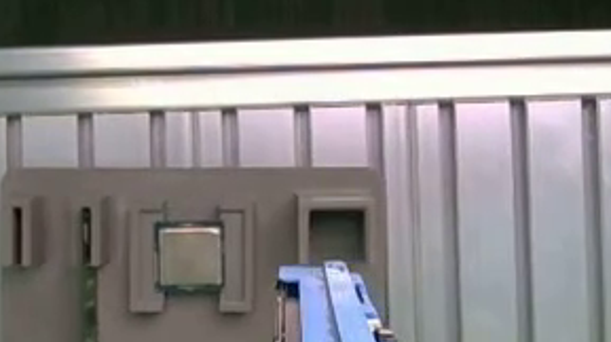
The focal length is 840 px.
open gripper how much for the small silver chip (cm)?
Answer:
3.3
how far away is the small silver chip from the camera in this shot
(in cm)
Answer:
43.8
